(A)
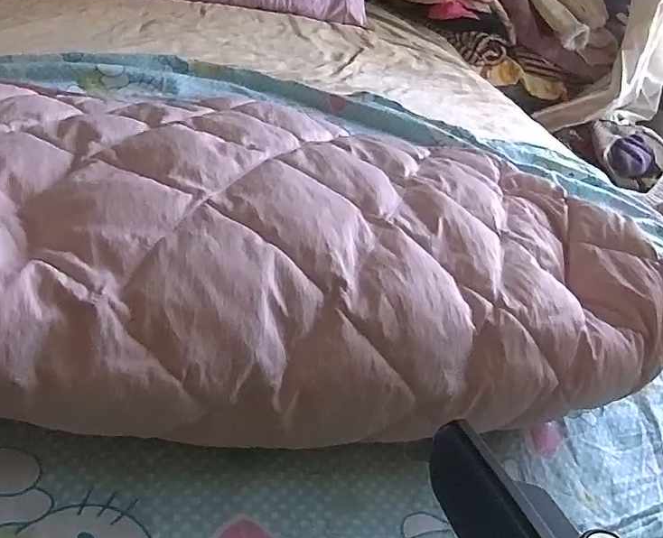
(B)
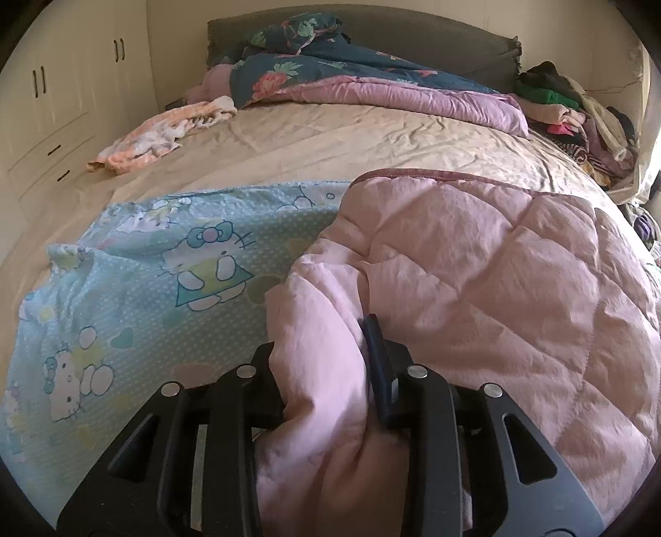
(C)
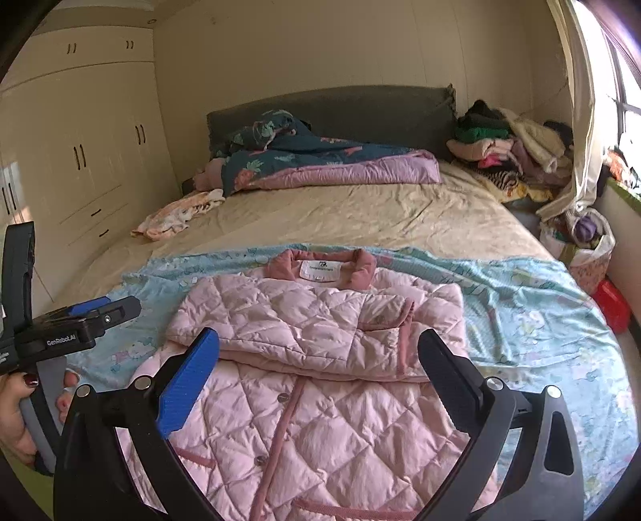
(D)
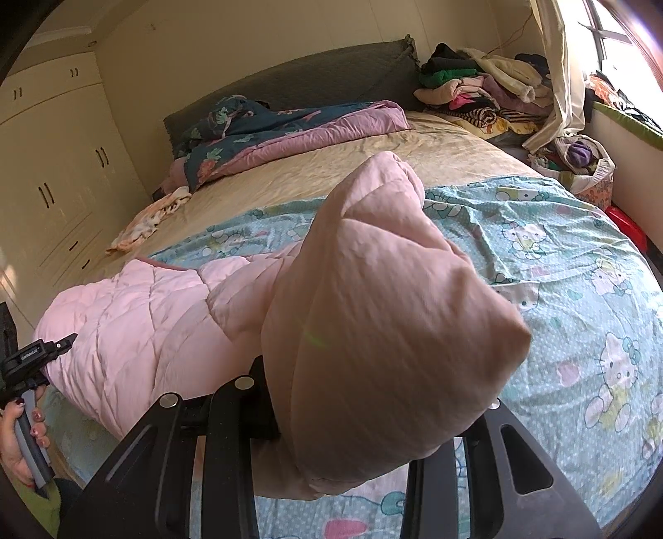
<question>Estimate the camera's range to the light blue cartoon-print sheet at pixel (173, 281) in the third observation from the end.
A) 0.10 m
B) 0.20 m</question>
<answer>B)</answer>
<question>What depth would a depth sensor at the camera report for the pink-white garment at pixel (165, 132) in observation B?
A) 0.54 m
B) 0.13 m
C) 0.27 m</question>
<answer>A)</answer>
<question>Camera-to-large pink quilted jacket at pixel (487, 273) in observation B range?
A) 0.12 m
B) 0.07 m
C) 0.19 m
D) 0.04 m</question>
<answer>A)</answer>
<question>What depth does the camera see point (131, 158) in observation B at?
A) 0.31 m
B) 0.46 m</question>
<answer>B)</answer>
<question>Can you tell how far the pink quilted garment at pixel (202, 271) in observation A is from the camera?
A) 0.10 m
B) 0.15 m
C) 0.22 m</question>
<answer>C)</answer>
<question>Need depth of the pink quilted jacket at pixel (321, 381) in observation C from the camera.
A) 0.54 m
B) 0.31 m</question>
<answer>B)</answer>
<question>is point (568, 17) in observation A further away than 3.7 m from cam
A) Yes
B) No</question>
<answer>B)</answer>
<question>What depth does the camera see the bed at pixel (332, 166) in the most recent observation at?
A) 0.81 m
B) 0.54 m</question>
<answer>A)</answer>
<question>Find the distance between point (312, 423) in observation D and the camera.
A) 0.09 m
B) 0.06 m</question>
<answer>B)</answer>
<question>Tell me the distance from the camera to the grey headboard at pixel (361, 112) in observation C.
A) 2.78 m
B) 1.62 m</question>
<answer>B)</answer>
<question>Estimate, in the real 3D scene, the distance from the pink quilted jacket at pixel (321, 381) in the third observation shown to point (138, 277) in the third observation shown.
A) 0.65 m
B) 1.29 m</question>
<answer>A)</answer>
